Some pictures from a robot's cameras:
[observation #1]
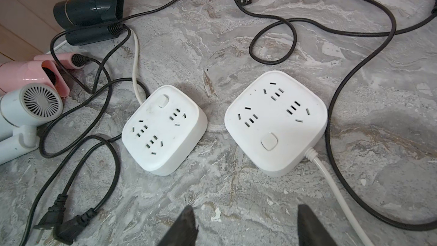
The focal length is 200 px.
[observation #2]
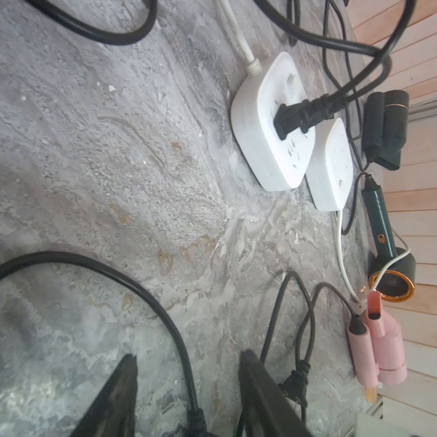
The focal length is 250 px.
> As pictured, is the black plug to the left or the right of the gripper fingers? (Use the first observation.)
left
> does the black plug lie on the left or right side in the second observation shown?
right
